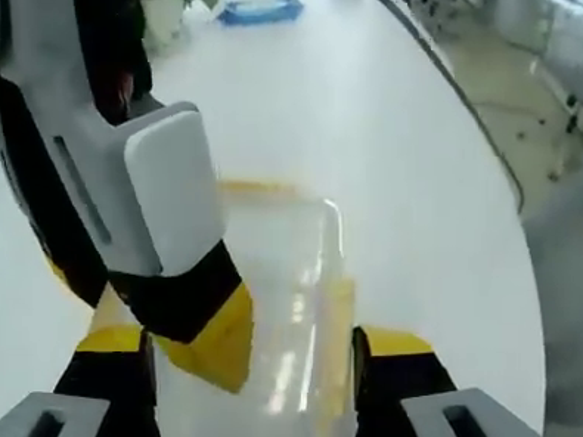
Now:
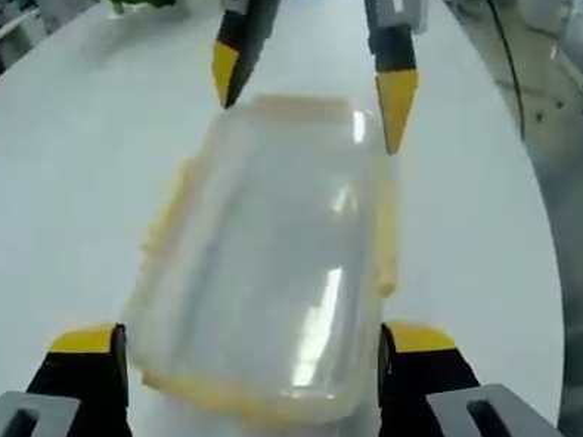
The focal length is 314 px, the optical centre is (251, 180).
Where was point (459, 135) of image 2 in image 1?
[442, 194]
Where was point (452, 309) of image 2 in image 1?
hidden
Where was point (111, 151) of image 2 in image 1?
hidden
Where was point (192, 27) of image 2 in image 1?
[160, 64]
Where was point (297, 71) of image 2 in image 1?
[265, 121]
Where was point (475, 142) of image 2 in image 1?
[460, 202]
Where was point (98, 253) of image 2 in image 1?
[57, 328]
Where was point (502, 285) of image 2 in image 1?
[481, 366]
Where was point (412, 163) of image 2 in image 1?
[388, 233]
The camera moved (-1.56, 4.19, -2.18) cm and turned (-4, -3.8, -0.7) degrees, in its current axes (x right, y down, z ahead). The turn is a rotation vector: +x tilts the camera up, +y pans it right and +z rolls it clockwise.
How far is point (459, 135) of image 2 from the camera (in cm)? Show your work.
Match in image 1: (442, 194)
Lens distortion: too large to triangulate
Estimated depth ≈ 25.2 cm
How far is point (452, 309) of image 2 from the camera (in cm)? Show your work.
Match in image 1: hidden, so can't triangulate
Estimated depth ≈ 15.9 cm
